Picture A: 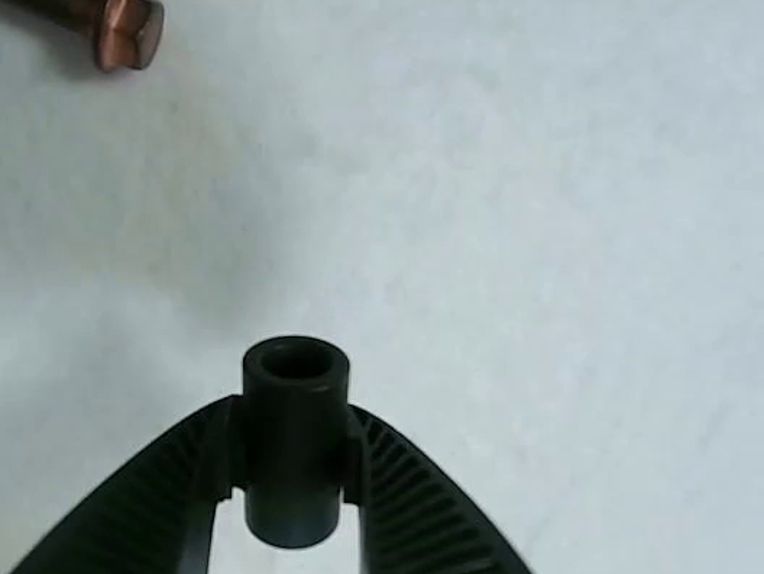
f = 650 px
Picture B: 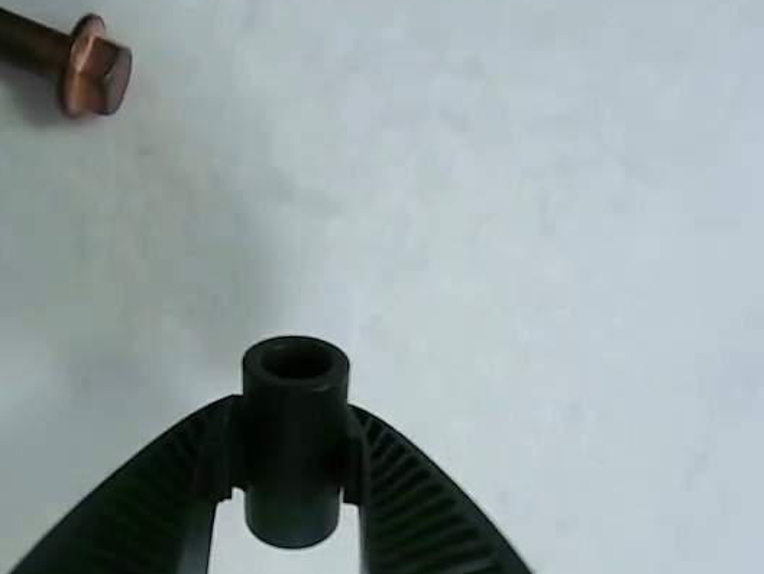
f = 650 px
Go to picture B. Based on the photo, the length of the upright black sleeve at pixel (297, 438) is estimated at 0.04 meters.
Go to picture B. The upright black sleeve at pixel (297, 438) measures 0.02 meters across.
